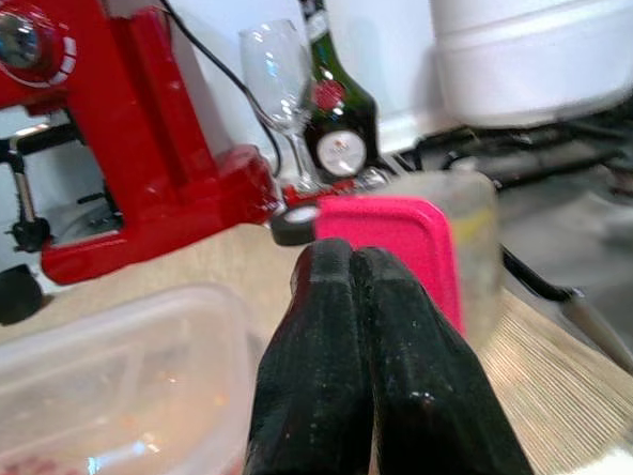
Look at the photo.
Between the pink lid at (389,239) and the dark bottle at (332,105), the distance is 14.1 in.
Seen from the camera, the dark bottle at (332,105) lies at a depth of 19.5 in.
Between the pink lid at (389,239) and the point at (28,227), the greater distance from the camera belongs to the point at (28,227).
